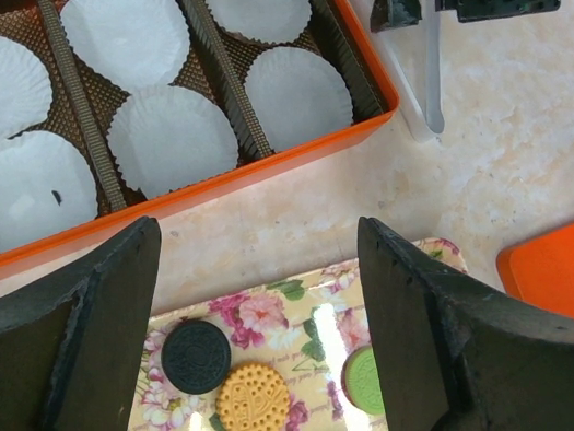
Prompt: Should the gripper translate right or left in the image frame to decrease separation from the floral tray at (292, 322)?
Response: right

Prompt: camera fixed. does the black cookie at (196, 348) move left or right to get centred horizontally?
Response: right

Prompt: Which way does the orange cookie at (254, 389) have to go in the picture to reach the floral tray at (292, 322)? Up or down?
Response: up

